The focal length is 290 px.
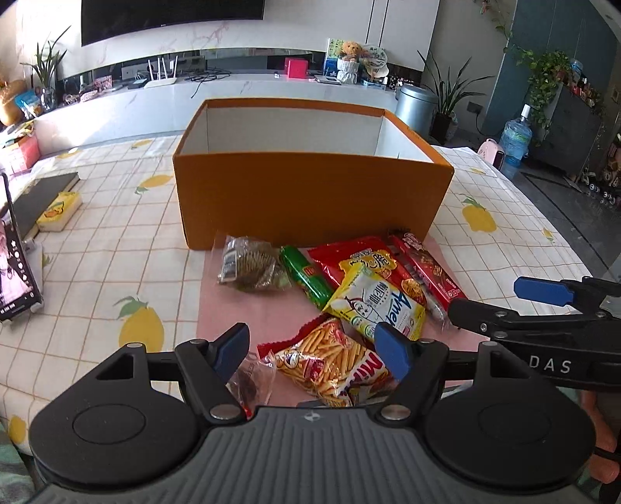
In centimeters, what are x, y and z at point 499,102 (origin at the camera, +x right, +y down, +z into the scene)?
(160.3, -134.1, 181.0)

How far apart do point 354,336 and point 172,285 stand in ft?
0.58

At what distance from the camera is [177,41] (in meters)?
1.24

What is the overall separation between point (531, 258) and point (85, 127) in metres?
2.13

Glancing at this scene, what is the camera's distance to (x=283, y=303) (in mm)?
263

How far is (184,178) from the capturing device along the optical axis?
23.2 centimetres

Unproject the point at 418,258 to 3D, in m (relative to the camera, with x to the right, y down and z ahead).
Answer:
(0.112, -0.001, 0.287)

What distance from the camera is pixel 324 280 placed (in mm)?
269

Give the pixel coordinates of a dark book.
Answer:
[39,202]

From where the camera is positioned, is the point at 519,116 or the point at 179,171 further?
the point at 519,116

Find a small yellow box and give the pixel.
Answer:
[60, 211]

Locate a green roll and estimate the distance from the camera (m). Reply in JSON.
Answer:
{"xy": [307, 279], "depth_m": 0.266}

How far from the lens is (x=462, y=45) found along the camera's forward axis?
4.812ft

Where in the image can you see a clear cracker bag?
[252,266]

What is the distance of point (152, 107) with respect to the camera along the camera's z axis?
4.303 feet

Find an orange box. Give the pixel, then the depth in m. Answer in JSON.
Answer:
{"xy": [311, 194], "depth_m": 0.268}

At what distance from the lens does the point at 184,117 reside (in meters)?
1.42

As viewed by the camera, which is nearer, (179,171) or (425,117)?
(179,171)

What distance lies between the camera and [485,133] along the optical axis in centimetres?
204.4

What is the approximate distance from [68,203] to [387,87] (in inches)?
73.76

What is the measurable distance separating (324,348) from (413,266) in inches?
5.84

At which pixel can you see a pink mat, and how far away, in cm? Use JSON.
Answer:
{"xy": [233, 310], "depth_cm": 25.0}

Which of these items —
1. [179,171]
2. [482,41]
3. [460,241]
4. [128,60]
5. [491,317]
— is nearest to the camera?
[491,317]
